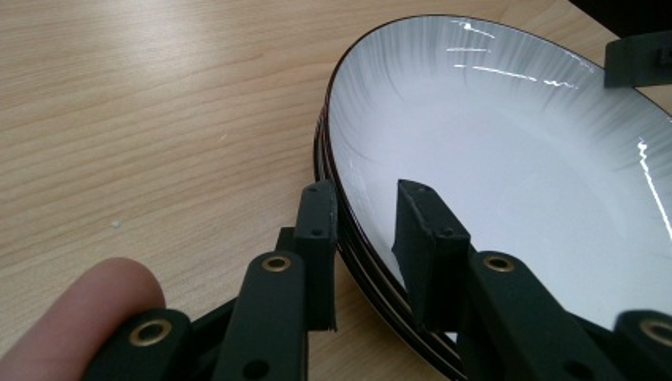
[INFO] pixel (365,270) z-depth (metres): 0.093
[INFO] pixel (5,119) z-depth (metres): 0.144
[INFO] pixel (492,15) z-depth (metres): 0.294
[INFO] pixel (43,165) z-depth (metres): 0.137
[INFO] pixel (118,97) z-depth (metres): 0.163
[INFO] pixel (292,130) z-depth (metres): 0.175
